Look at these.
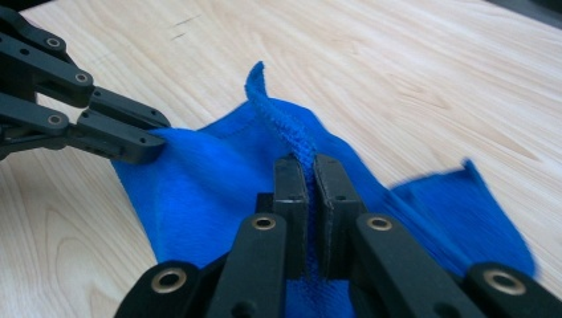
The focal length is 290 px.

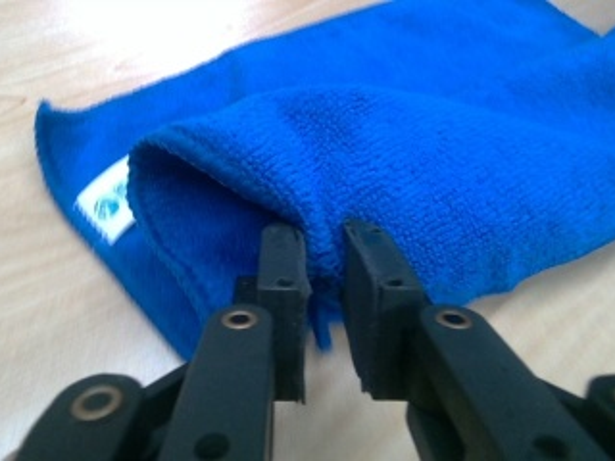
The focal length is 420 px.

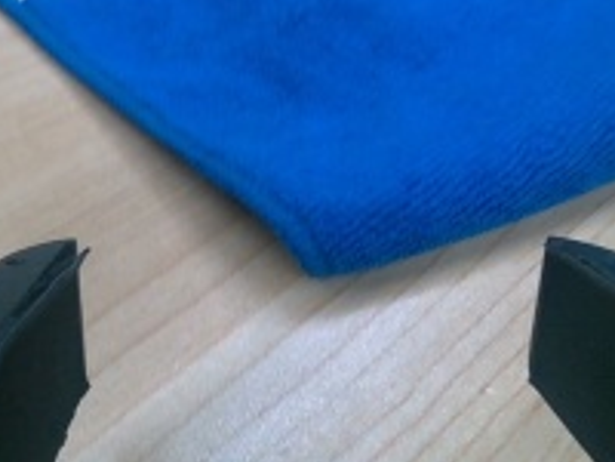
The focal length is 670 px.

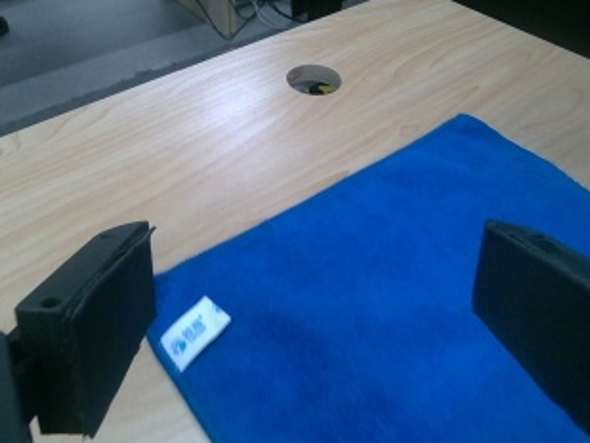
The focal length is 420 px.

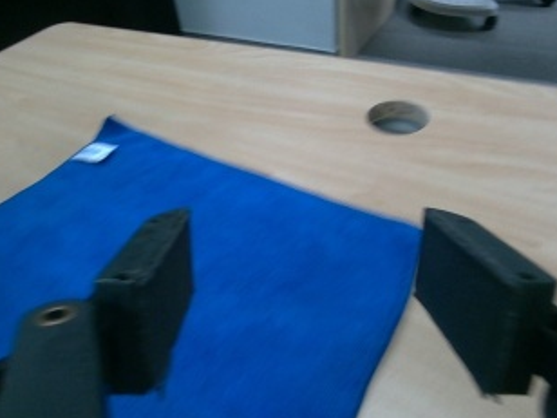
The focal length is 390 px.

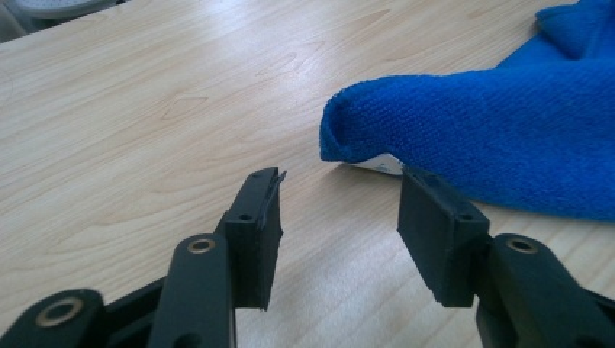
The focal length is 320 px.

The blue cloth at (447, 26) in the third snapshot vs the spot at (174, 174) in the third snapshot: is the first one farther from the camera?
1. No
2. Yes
2
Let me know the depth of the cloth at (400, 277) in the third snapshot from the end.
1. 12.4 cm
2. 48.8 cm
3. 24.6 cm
3
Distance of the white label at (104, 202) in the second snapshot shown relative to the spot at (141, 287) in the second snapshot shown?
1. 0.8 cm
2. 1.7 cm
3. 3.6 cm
3
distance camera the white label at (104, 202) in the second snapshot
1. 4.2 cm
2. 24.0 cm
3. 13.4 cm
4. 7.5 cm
3
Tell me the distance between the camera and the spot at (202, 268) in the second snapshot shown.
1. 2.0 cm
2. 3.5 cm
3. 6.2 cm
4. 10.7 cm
4
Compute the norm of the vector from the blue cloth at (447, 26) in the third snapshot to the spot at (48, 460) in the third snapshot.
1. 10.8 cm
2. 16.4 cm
2
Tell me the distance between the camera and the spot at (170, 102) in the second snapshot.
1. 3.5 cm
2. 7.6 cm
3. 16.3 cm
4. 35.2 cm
3
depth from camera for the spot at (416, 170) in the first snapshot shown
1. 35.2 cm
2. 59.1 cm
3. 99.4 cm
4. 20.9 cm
4
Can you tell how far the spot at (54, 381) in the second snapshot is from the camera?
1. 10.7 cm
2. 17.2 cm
1
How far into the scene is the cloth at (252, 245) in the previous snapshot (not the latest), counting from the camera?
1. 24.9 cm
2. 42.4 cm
1
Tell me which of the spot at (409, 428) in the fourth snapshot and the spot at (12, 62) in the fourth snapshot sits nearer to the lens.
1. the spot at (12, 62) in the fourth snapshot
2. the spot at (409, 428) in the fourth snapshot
2
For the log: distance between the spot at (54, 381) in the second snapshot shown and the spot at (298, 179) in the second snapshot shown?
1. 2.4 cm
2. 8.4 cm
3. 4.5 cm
2
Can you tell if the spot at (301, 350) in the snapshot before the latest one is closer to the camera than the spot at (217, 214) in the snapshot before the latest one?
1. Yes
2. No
1
